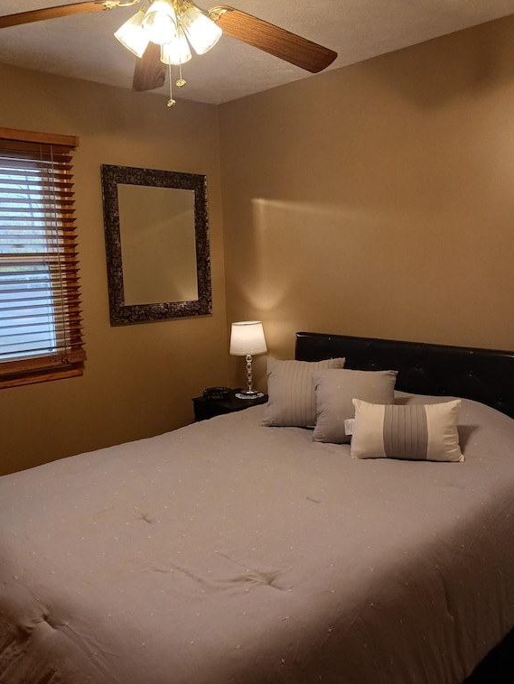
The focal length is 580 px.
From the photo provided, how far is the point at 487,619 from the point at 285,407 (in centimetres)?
136

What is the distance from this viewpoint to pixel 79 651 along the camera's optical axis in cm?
140

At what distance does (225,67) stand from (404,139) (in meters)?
1.08

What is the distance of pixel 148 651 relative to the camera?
135cm

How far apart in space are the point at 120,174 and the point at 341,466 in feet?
7.58

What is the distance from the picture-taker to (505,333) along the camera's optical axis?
2883 mm

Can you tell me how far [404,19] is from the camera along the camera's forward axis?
2.68 metres

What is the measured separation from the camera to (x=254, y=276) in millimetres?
4081

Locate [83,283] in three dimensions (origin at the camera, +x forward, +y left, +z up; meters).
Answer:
(3.54, 1.06, 0.36)

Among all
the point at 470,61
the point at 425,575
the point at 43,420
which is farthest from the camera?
the point at 43,420

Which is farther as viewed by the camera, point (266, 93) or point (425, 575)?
point (266, 93)

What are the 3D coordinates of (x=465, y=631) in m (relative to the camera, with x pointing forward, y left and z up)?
(1.78, -0.63, -0.87)

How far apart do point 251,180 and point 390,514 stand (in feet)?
8.86

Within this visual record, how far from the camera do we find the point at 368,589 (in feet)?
5.19

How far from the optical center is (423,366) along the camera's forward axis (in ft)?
10.0

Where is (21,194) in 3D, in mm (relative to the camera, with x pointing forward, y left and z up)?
(3210, 1313, 823)

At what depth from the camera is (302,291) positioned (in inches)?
150

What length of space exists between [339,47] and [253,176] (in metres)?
1.13

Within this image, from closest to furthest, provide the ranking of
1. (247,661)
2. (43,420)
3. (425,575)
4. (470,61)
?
(247,661) < (425,575) < (470,61) < (43,420)

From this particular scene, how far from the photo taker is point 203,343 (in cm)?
422

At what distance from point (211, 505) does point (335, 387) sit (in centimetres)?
98

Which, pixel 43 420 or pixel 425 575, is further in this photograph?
pixel 43 420

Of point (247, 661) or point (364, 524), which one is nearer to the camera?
point (247, 661)
